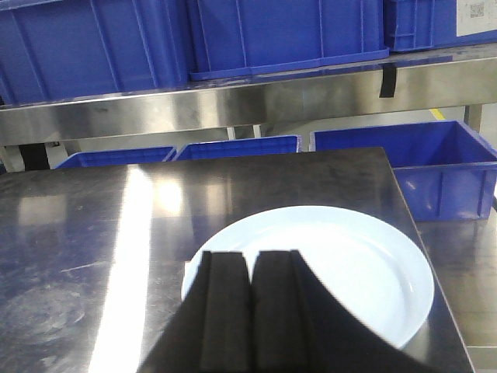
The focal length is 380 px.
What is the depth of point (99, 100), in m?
0.58
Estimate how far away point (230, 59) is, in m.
0.69
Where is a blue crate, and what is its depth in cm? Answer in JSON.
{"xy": [247, 36], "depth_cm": 67.9}
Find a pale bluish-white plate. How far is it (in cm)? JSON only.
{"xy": [365, 260], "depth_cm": 31.9}
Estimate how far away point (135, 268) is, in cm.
36.1
